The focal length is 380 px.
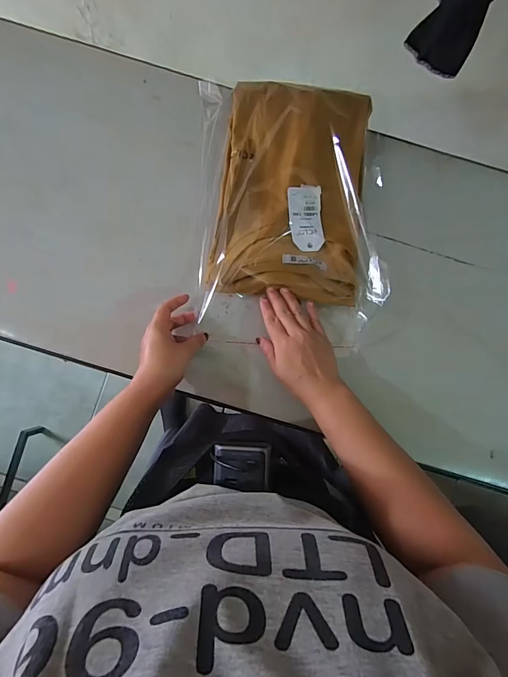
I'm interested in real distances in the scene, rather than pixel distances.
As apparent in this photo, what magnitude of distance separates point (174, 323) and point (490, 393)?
454 millimetres

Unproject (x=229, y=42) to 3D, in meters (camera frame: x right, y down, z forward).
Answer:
(-0.066, -0.796, 1.013)

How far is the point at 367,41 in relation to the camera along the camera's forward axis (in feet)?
3.119

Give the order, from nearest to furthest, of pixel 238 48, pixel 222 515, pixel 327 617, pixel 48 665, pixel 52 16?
pixel 48 665 < pixel 327 617 < pixel 222 515 < pixel 238 48 < pixel 52 16

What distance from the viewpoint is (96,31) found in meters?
1.171

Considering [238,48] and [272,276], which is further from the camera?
[238,48]

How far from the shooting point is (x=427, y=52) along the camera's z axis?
0.485 m

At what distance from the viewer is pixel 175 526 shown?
268mm

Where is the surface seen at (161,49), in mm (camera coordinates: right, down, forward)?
(-274, -861, 1123)

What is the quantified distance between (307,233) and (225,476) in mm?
328

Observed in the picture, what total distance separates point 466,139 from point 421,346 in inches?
35.14

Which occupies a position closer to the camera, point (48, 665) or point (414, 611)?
point (48, 665)

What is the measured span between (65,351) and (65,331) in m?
0.032

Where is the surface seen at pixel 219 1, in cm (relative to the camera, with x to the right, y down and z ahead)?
(-8.6, -84.5, 94.6)

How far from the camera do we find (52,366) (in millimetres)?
1206

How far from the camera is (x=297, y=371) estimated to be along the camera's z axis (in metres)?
0.458

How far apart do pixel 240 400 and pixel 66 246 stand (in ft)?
1.170

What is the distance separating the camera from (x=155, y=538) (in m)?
0.248

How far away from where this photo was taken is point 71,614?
200mm

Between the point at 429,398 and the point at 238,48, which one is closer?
the point at 429,398

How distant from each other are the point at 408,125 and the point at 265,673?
1.232 meters

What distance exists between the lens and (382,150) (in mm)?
549

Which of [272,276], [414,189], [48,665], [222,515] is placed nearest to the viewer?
[48,665]
